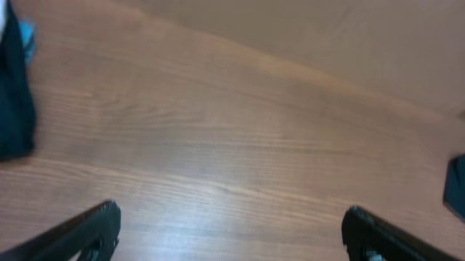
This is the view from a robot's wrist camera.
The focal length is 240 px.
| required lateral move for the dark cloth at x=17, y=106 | left |
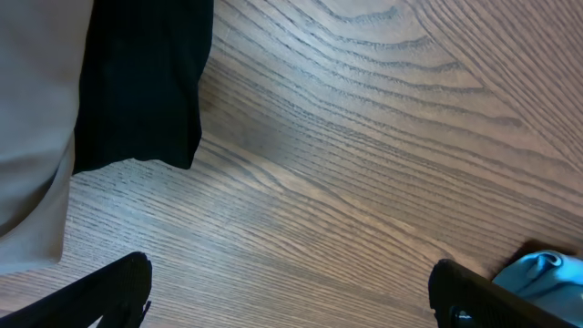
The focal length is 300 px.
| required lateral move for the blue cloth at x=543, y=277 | right |
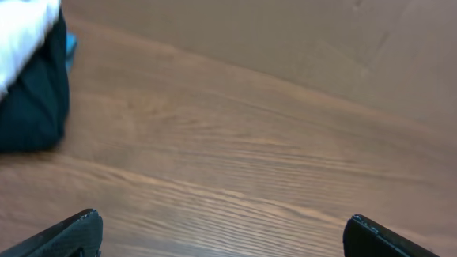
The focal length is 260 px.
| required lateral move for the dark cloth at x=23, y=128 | left |
